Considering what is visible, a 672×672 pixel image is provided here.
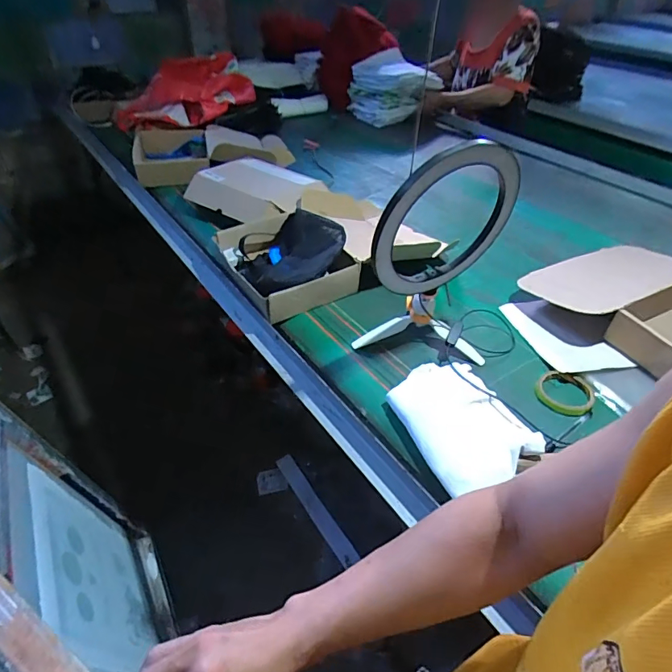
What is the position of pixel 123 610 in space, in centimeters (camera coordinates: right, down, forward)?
(-47.6, 61.6, 101.0)

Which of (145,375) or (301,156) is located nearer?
(301,156)

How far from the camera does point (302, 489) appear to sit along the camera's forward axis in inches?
60.20

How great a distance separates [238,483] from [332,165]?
109.6 centimetres

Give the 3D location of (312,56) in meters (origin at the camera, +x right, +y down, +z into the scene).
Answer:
(-0.090, -1.059, 1.709)

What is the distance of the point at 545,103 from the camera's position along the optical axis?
201.4cm

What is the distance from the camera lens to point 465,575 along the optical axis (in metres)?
0.39

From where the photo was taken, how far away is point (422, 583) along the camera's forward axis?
0.39 metres

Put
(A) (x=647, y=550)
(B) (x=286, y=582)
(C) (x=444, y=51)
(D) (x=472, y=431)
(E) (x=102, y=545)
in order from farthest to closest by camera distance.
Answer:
(C) (x=444, y=51), (B) (x=286, y=582), (E) (x=102, y=545), (D) (x=472, y=431), (A) (x=647, y=550)

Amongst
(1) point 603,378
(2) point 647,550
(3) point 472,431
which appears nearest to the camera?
(2) point 647,550

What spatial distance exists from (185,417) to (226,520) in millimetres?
402

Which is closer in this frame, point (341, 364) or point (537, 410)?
point (537, 410)

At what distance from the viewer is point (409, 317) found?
2.720ft

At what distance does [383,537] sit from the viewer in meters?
1.41

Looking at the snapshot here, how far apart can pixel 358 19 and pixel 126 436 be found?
1576 mm

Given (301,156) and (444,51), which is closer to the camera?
(301,156)

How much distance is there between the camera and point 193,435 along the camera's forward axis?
1.60 meters

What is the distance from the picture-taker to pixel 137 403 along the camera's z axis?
164.2 centimetres

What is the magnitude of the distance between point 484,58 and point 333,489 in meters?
1.81

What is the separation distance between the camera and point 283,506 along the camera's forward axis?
1.51 meters

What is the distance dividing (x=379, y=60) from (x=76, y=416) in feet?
5.53

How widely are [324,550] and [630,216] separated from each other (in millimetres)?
1316

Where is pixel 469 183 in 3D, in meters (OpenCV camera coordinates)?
(0.317, -0.363, 1.072)
